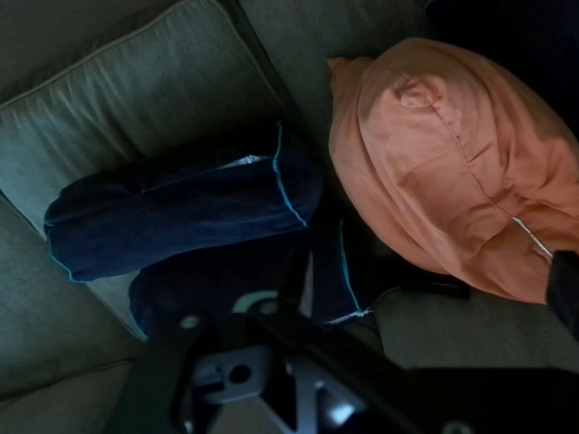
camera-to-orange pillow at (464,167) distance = 46.6 cm
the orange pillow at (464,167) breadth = 25.1 cm
